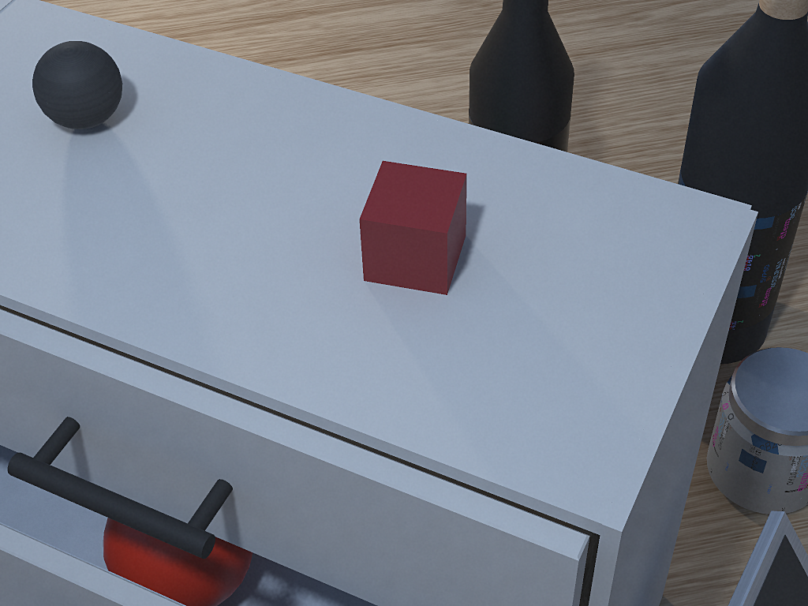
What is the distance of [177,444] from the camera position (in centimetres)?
55.7

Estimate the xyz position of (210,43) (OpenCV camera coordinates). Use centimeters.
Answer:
(-19.3, -25.8, 126.7)

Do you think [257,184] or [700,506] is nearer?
[257,184]

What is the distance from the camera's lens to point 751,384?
2.764 feet

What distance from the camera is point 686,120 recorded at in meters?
1.171

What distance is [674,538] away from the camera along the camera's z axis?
0.767 metres

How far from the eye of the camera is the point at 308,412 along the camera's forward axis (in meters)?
0.513

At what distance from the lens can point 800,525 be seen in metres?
0.879

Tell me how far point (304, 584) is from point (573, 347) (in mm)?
263

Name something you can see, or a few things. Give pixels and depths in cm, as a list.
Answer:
- ball (77, 84): 60.4 cm

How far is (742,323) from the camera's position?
94.3 centimetres

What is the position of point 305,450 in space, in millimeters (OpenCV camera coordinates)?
(-40, 60, 512)

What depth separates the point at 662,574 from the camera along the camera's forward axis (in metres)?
0.772

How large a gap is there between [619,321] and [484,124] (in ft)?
1.354

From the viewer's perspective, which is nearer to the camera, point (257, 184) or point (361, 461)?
point (361, 461)

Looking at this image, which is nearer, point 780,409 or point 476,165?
point 476,165

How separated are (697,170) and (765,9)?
0.124 m

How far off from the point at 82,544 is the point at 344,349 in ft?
0.936
